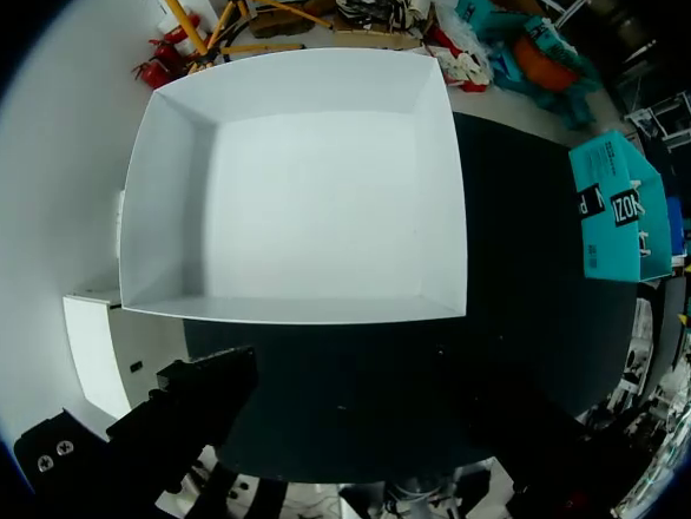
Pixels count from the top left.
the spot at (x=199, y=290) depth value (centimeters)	34.3
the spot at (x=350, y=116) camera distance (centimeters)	34.5
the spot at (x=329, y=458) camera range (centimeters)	34.1
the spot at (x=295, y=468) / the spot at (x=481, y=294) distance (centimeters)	45.9
